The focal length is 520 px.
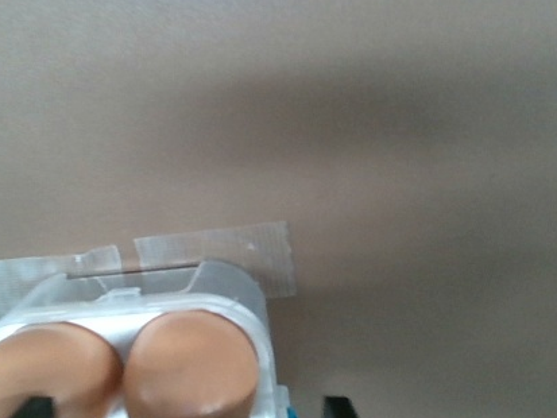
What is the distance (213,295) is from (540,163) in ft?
0.395

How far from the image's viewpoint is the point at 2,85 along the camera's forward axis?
17.2 centimetres

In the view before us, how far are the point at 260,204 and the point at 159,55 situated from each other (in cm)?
6.2

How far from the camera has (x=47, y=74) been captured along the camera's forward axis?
0.172 m

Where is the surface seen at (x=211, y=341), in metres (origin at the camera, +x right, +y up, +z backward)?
(-0.021, -0.040, -0.156)

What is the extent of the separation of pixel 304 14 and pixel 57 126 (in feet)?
0.301

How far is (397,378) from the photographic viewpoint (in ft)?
0.701

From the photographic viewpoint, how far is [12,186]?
7.20 inches

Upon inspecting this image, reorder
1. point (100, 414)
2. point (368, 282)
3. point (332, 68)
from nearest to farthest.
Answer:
point (100, 414)
point (332, 68)
point (368, 282)

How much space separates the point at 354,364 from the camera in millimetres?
211

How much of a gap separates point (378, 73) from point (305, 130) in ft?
0.098

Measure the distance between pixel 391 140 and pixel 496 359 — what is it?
99 mm

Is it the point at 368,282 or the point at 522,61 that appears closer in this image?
the point at 522,61

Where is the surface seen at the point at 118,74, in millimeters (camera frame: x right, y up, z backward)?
(-54, 45, -173)

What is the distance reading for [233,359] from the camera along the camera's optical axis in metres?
0.156

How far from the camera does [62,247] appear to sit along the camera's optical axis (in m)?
0.191

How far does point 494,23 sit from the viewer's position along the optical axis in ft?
0.569

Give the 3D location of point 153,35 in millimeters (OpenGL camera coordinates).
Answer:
(-41, 57, -169)

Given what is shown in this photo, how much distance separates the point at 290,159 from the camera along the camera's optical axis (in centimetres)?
18.4

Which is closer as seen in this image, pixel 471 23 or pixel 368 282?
pixel 471 23

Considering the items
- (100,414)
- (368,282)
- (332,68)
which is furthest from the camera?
(368,282)

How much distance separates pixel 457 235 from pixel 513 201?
0.022 metres

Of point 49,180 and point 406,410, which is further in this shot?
point 406,410
